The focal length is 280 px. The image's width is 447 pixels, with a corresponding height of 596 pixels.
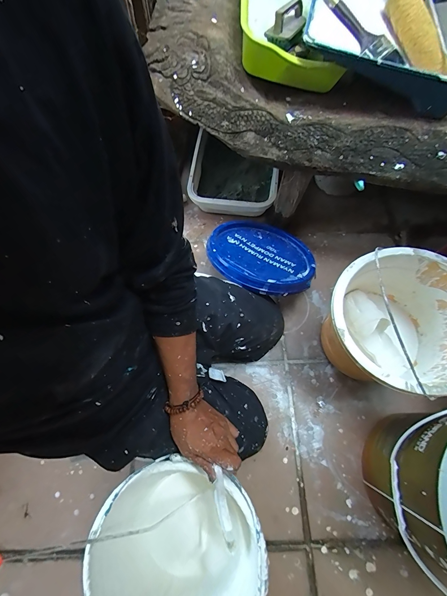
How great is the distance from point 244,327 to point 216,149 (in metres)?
0.634

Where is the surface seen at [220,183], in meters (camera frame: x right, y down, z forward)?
(-0.010, -0.387, 0.937)

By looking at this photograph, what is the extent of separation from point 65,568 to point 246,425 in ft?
1.718

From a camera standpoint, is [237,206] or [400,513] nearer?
[400,513]

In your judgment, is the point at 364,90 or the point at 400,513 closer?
the point at 400,513

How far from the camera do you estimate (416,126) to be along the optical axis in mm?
596

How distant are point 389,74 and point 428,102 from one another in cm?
11.2

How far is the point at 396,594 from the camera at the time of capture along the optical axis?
58.1cm

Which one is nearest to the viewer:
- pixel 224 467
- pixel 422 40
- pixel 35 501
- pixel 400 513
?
pixel 224 467

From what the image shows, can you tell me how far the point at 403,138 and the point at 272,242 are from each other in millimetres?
384

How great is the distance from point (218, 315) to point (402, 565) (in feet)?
2.200

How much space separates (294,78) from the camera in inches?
24.09

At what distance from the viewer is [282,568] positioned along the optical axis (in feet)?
1.976

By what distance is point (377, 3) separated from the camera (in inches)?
25.67

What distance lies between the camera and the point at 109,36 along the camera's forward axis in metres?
0.172

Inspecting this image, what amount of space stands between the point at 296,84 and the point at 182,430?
0.760 meters

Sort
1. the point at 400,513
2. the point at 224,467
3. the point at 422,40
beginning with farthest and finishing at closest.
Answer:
the point at 422,40, the point at 400,513, the point at 224,467

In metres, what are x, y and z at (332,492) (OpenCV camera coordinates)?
(0.256, 0.455, 0.648)

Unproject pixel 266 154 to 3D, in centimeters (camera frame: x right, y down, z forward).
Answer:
(10.1, -33.7, 64.7)

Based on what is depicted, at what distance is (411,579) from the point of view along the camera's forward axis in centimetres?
58.6

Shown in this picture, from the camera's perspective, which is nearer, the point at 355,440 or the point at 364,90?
the point at 364,90

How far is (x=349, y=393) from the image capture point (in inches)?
28.78

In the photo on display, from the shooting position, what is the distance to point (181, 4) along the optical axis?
2.000 ft
